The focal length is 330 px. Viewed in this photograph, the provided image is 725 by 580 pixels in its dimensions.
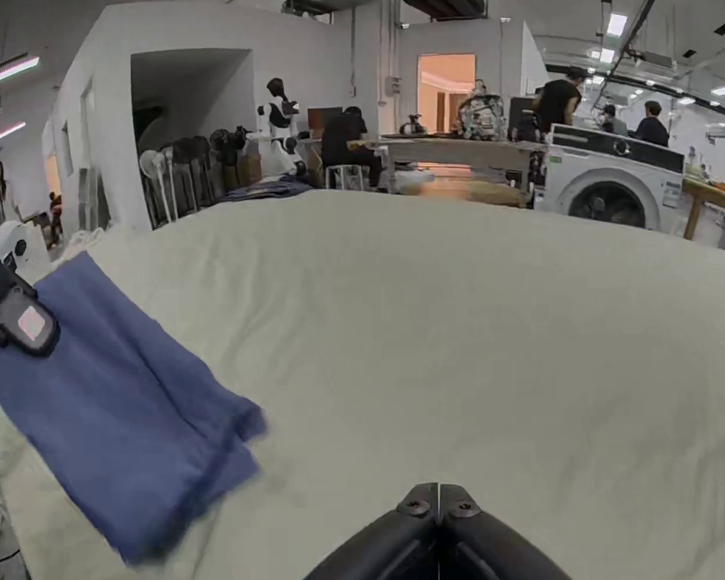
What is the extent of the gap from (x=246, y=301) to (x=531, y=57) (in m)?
7.435

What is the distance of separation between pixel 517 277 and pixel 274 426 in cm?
38.1

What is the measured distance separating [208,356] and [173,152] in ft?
14.742

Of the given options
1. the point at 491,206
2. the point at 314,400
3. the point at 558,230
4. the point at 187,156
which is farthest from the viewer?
the point at 187,156

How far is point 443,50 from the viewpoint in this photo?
16.975 feet

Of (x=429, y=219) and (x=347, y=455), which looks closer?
(x=347, y=455)

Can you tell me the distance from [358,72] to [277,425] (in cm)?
663.0

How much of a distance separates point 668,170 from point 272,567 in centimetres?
158.4

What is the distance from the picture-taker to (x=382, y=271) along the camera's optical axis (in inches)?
19.50

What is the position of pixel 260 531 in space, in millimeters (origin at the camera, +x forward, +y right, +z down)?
(176, -77, 152)

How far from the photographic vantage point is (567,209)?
1205 millimetres

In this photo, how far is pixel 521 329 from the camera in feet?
1.100

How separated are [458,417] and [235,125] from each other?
5675 mm

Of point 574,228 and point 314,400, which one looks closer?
point 314,400

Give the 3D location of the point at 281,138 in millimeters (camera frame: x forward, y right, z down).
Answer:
(3660, -1006, -1776)

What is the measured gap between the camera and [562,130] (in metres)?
1.090

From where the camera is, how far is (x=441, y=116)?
6054 mm

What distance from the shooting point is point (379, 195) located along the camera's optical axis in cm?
105.2

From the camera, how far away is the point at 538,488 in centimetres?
17.4

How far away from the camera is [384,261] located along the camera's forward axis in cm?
52.7

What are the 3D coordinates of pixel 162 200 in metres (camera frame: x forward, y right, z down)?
(3.735, -2.557, -1.187)

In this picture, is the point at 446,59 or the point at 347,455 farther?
the point at 446,59

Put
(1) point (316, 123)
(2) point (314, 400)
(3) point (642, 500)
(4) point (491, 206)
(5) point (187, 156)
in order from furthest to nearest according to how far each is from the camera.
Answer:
(1) point (316, 123) > (5) point (187, 156) > (4) point (491, 206) > (2) point (314, 400) > (3) point (642, 500)
